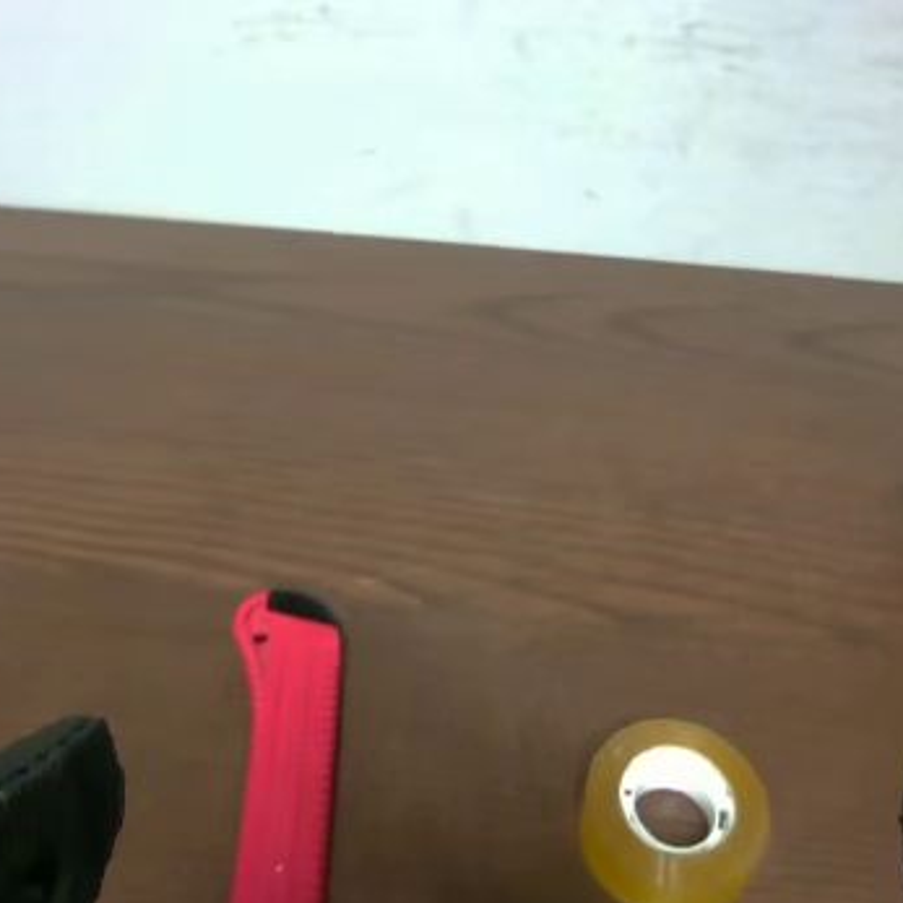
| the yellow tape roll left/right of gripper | Right |
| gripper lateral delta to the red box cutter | 7.4 centimeters to the left |
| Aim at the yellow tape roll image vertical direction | Down |
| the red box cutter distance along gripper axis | 16.3 centimeters |
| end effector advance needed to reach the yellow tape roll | 8.8 centimeters |
